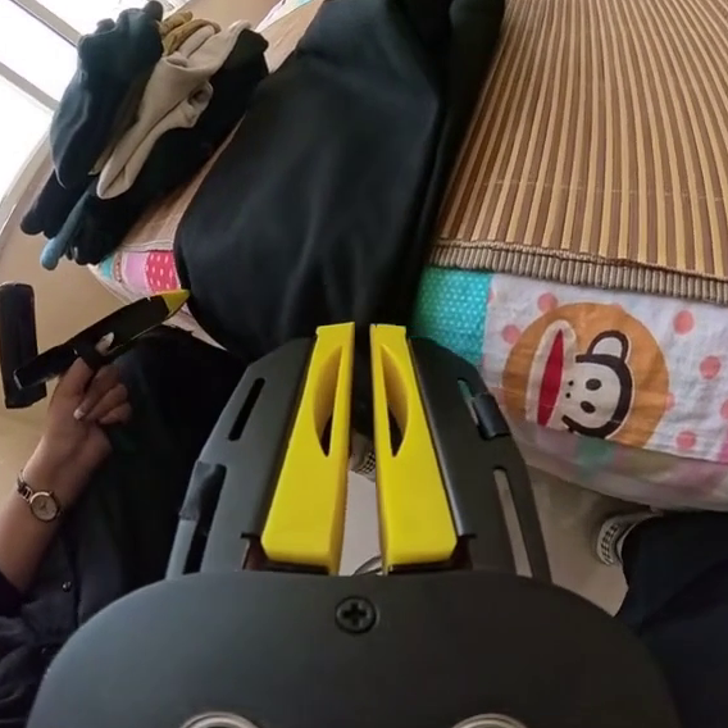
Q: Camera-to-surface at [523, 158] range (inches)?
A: 6.6 in
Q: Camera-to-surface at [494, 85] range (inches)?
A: 7.9 in
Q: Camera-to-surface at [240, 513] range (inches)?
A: 2.6 in
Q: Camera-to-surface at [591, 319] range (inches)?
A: 5.4 in
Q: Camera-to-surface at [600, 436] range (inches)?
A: 5.8 in
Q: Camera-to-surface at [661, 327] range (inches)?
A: 4.6 in
